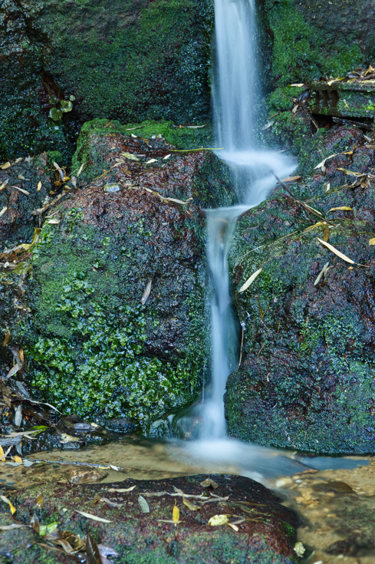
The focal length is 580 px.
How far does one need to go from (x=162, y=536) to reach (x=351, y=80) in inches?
173

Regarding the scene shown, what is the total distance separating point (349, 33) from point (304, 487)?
4.78 meters

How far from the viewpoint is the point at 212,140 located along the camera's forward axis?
590 cm

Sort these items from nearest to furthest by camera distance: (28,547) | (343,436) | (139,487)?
(28,547) → (139,487) → (343,436)

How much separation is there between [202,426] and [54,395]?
42.8 inches

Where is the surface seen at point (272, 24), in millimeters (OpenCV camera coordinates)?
(895, -2702, 6034)

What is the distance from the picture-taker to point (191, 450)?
13.1 ft

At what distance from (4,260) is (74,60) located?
87.4 inches

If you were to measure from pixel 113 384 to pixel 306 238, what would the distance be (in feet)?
5.71

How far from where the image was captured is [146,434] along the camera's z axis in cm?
418

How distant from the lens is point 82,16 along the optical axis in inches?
213

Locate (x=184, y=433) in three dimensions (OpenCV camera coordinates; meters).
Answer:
(-0.02, 1.08, 4.20)

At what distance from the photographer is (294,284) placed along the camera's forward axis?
159 inches

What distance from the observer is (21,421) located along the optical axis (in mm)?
4038

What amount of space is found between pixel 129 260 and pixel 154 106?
2312 millimetres

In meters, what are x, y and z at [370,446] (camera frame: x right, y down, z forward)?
(1.18, 1.06, 3.81)

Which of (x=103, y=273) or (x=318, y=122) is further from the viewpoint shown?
(x=318, y=122)

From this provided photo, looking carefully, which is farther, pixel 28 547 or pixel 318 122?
pixel 318 122

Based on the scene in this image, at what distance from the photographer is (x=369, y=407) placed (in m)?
3.84

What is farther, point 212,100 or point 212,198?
point 212,100

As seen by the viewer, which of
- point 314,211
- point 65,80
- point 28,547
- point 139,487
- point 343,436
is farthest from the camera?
point 65,80

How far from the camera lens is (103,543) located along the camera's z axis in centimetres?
278

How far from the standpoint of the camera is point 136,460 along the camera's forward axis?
376cm
